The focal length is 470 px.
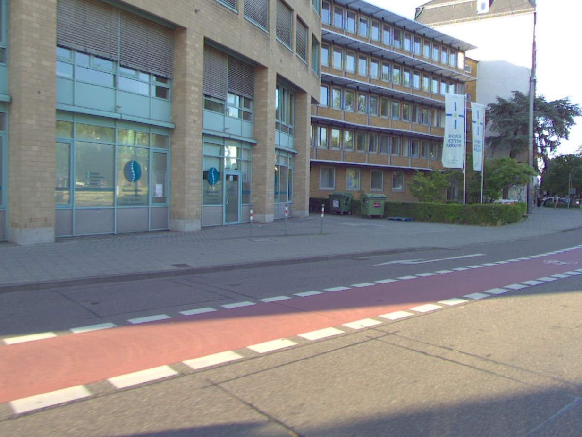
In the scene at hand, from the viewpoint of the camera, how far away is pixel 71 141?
13.2 m

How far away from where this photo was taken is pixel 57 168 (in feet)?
42.4

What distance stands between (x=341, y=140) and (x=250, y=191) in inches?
709

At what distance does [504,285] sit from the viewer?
857cm

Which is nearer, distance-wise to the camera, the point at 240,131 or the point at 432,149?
the point at 240,131

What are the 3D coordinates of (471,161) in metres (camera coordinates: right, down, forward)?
(12.24, -3.73, 32.21)

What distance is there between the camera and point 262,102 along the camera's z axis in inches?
819

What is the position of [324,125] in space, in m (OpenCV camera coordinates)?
(2.66, -7.04, 36.75)

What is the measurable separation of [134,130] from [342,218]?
13.2 meters

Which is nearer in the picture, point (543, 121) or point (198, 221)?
point (198, 221)

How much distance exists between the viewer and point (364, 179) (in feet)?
130

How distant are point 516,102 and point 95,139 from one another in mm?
40229

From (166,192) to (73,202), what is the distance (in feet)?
11.6

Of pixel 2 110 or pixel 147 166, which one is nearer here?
pixel 2 110

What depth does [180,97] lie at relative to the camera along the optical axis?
15985 mm

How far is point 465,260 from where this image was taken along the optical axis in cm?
1230

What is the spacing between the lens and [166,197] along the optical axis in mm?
16277

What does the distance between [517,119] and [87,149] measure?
3905cm

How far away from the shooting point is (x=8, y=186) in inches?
466

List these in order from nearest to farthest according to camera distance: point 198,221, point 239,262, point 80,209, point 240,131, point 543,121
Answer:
point 239,262, point 80,209, point 198,221, point 240,131, point 543,121

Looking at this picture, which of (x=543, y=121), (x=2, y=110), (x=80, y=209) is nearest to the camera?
(x=2, y=110)

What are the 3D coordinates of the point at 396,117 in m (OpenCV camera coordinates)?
(9.40, -8.64, 41.78)

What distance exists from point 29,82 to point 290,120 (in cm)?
1614
